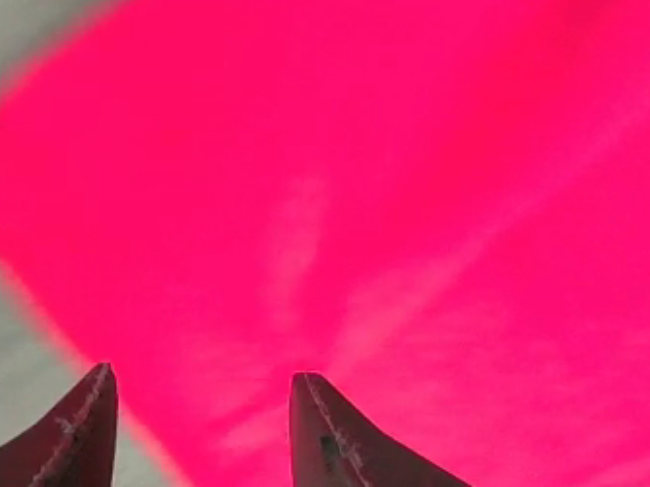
What's the z-distance of the surface at (489, 216) from the camera in centimeters? Leave out the unit.
=> 22.4
I'd like the distance from the camera to the surface at (0, 74). Use centimeters. Leave out the unit.
=> 19.9
Does the camera see the surface at (359, 282) from a shorter distance than the surface at (325, 474)? Write 1 for yes and 0 for no.
=> 0
What's the distance to the surface at (303, 206) from the camera position in centimeters? Leave out the unit.
=> 21.8
Measure the surface at (325, 474) to the surface at (631, 311), straight line. Use centimeters. Leave out the unit.
=> 16.5
